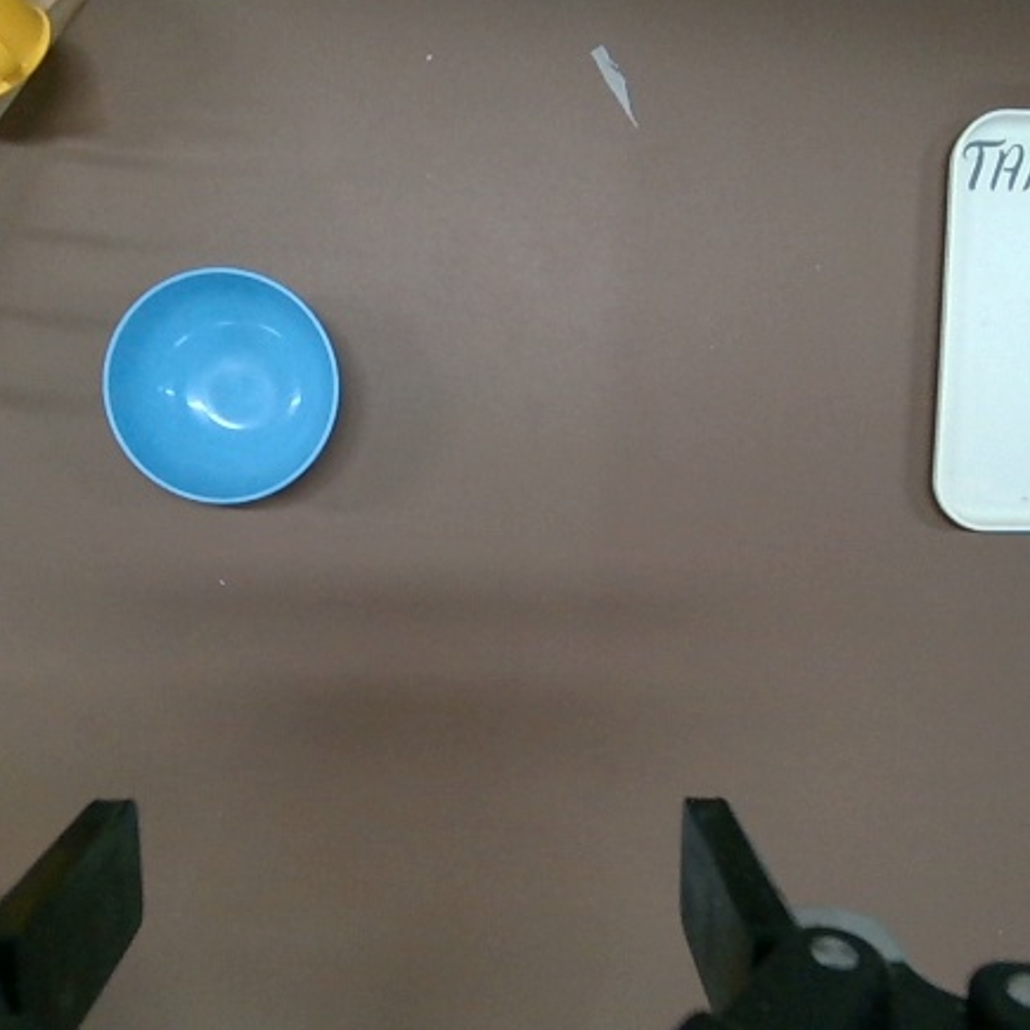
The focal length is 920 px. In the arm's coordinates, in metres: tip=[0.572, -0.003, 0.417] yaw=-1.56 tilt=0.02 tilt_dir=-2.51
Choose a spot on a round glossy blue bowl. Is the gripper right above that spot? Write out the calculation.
Round glossy blue bowl: pixel (219, 380)
Spot straight below the gripper: (446, 498)
Gap right in the picture: about -0.137 m
Gap up in the picture: about 0.078 m
Picture right, in the arm's axes = (cos(yaw), sin(yaw)) = (cos(-1.56), sin(-1.56)) = (0.011, -1.000)
Picture up, in the arm's axes = (-sin(yaw), cos(yaw)) = (1.000, 0.011)
Move = gap right * picture right + gap up * picture up = -0.137 * (0.011, -1.000) + 0.078 * (1.000, 0.011) = (0.076, 0.138) m
Target = tip + move = (0.572, -0.003) + (0.076, 0.138) = (0.648, 0.135) m
Distance to move = sqrt(0.076^2 + 0.138^2) = 0.158 m
Lined up (within 0.02 m)? 0.158 >= 0.02, so no
